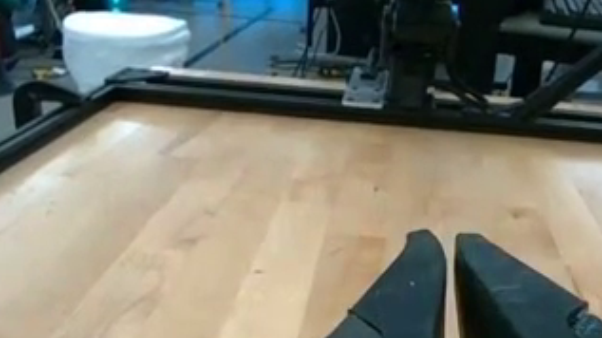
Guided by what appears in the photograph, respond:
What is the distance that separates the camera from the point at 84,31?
8.084ft

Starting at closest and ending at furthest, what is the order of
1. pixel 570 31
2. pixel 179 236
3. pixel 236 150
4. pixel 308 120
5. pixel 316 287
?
1. pixel 316 287
2. pixel 179 236
3. pixel 236 150
4. pixel 308 120
5. pixel 570 31

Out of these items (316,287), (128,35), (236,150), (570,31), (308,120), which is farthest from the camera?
(128,35)

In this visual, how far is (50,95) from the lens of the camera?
72.8cm

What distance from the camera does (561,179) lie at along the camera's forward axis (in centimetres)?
61.8

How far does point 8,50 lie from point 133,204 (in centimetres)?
383.9

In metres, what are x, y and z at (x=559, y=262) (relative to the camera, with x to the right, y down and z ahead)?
(0.204, 0.074, 0.461)

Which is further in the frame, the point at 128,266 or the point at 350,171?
the point at 350,171

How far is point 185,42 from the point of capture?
8.569 ft

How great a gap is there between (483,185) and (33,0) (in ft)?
13.857

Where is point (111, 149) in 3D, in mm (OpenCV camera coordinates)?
(-189, -20, 661)

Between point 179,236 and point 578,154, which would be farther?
point 578,154

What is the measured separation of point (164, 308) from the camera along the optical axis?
40.6 cm

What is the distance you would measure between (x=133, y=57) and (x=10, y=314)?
2180mm

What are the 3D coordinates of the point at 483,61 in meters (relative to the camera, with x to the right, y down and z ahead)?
(0.357, -0.210, 1.163)

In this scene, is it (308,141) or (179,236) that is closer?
(179,236)

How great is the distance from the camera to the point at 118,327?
39.0 centimetres

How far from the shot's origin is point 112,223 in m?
0.512

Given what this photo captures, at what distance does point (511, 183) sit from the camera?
0.604 metres

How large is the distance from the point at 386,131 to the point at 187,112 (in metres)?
0.244

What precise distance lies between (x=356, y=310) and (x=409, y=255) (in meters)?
0.022

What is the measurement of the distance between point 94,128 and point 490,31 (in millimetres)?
761

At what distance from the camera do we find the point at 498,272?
0.085 m
